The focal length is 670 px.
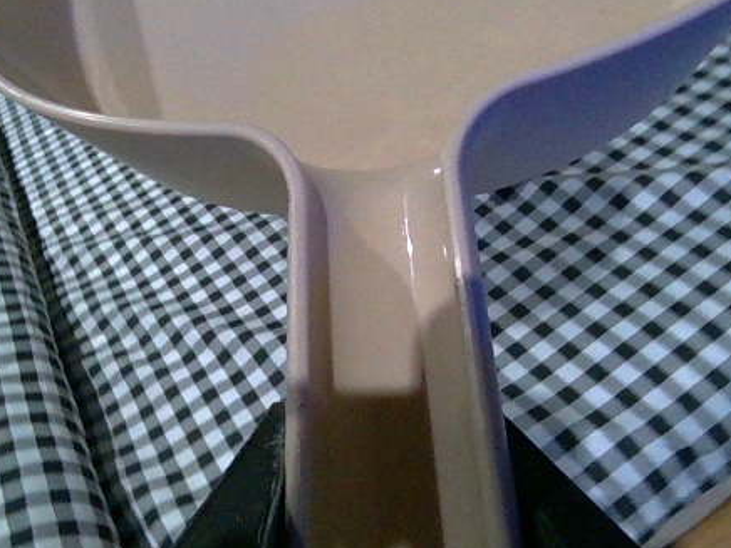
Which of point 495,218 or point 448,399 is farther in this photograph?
point 495,218

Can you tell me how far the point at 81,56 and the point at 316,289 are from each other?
150 mm

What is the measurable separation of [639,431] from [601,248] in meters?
0.125

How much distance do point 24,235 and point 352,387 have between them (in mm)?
587

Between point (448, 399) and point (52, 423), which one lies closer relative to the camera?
point (448, 399)

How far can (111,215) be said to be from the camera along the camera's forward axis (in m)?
0.627

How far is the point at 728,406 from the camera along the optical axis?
0.359 metres

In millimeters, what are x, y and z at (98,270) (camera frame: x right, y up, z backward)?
(-233, 3, -570)

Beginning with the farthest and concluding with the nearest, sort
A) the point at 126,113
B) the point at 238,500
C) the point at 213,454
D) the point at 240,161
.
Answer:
the point at 213,454 > the point at 126,113 > the point at 240,161 > the point at 238,500

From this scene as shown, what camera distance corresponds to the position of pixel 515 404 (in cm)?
37.8

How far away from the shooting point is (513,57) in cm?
18.1

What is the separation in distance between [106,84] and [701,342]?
331mm

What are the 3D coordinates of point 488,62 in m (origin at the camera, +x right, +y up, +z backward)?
(0.033, 0.056, -0.182)

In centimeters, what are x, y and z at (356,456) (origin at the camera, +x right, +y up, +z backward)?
(-0.1, -2.5, -9.1)

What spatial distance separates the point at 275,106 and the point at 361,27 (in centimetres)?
3.4

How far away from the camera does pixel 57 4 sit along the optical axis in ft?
0.670

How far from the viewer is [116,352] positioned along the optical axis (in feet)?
1.607

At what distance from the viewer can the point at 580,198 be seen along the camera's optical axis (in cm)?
46.6

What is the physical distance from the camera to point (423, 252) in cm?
10.5

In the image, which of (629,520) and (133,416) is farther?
(133,416)

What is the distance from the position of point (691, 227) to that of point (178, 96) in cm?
34.6

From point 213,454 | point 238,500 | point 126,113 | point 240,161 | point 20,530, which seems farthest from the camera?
point 213,454

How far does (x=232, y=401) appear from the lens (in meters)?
0.431
